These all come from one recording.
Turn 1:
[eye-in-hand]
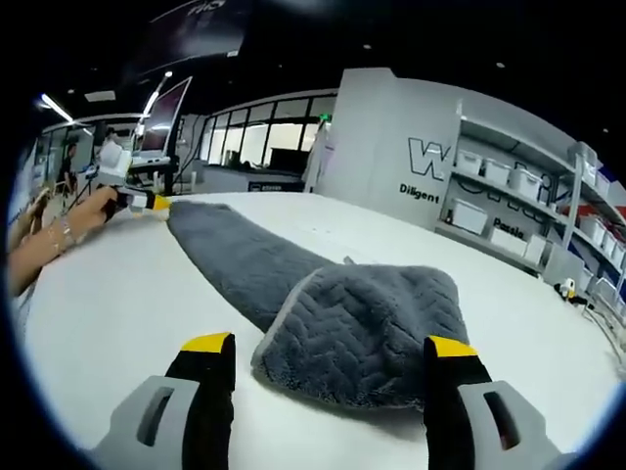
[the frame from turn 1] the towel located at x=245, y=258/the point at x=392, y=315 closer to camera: the point at x=392, y=315
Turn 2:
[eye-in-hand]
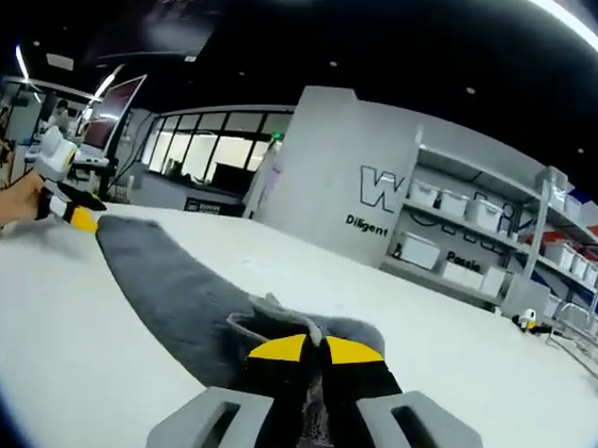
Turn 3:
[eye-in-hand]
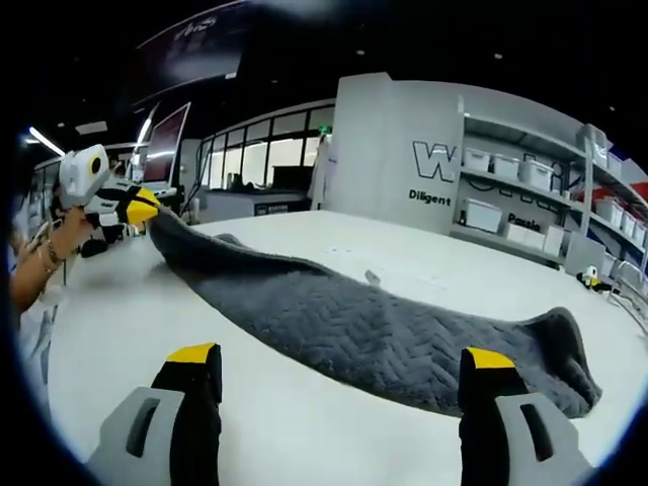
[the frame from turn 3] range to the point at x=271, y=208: 239.7 cm
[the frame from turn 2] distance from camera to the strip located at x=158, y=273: 28.1 cm
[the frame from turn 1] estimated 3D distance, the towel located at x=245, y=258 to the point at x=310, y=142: 389.6 cm
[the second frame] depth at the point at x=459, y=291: 199.6 cm
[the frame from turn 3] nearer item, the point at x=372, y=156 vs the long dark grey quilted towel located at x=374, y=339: the long dark grey quilted towel located at x=374, y=339
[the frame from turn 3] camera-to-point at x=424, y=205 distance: 242.2 cm
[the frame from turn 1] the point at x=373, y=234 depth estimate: 57.1 cm
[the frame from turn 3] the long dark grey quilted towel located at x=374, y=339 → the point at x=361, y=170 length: 270.8 cm
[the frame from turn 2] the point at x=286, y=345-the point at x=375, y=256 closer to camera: the point at x=286, y=345
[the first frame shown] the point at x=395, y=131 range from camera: 228.9 cm
